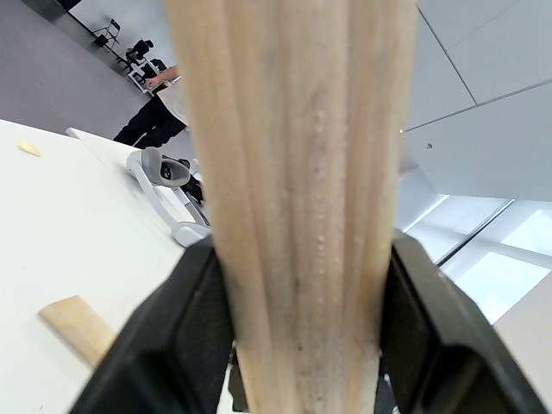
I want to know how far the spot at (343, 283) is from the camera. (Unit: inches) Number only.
2.6
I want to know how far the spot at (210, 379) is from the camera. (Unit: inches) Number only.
2.6
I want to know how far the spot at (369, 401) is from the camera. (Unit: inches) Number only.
3.4
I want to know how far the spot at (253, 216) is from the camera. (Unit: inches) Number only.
2.5
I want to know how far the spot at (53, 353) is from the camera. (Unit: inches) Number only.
11.3
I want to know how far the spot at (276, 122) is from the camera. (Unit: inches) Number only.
2.2
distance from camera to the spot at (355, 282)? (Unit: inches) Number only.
2.6
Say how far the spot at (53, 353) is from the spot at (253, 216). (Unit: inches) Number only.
14.6
